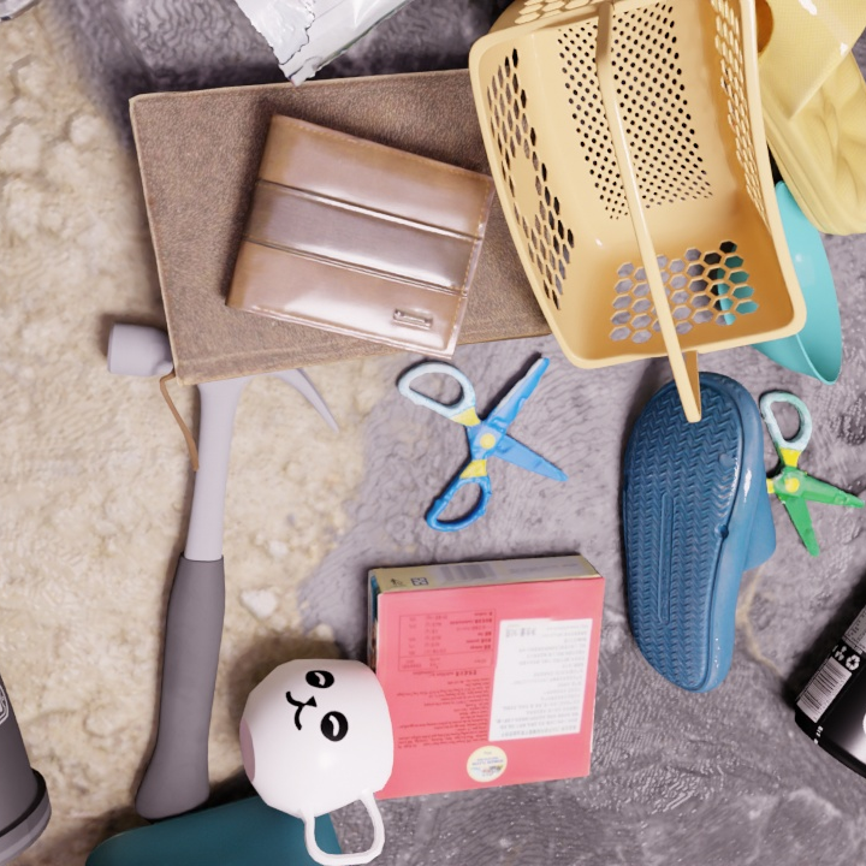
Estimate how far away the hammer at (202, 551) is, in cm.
63.9
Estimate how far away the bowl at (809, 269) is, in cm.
65.5
